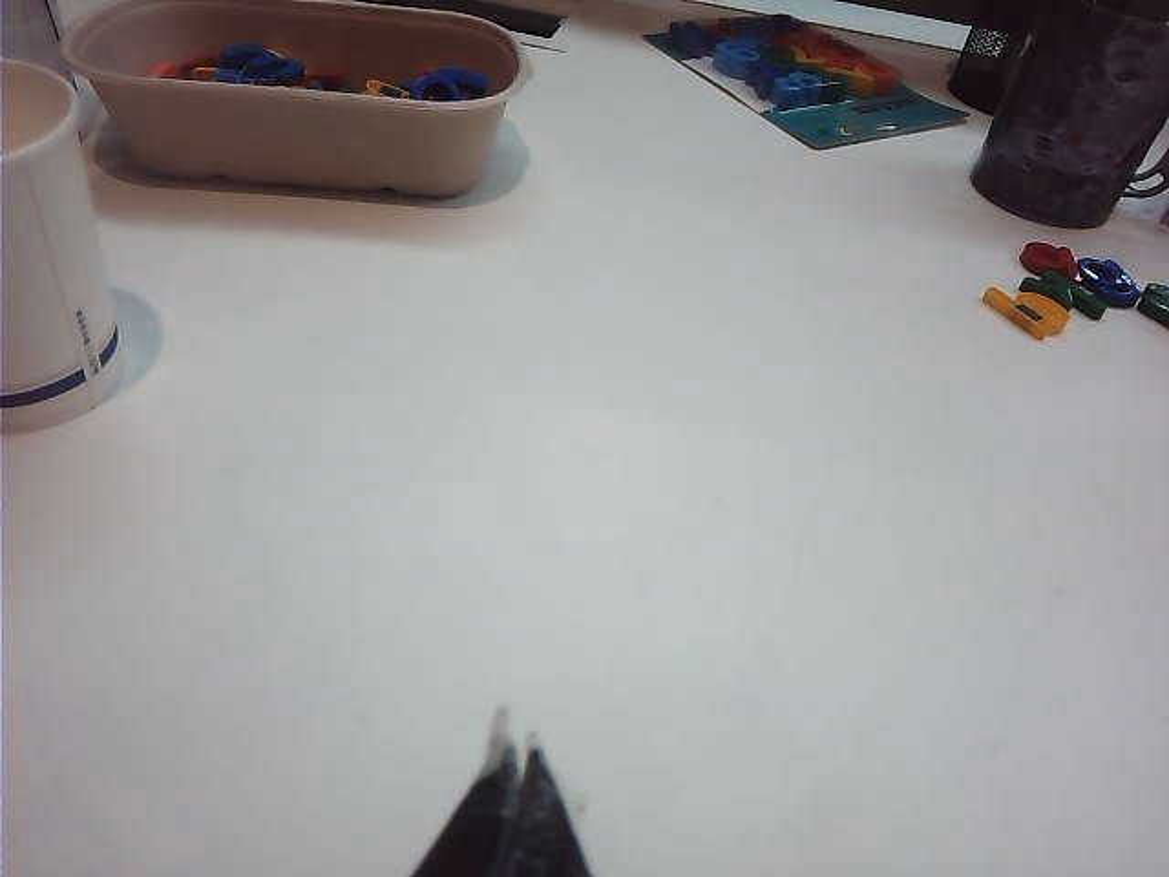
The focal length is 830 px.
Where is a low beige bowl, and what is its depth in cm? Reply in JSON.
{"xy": [294, 110], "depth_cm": 32.6}
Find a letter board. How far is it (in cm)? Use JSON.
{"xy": [813, 63], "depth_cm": 51.9}
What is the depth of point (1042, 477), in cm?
28.0
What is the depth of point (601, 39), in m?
0.54
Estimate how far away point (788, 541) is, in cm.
24.6
